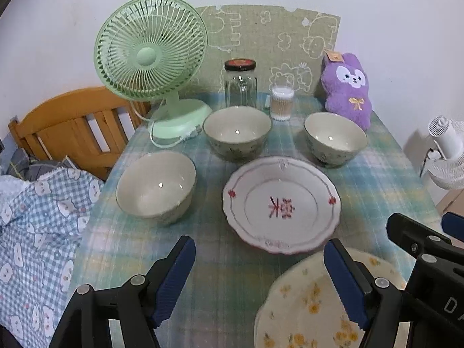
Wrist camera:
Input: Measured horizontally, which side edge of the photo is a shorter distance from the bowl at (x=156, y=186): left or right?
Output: left
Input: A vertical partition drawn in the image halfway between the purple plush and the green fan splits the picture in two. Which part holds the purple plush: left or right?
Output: right
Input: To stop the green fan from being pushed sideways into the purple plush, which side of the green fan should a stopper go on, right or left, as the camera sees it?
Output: right
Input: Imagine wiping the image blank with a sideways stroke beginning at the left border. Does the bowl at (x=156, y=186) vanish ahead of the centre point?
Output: yes
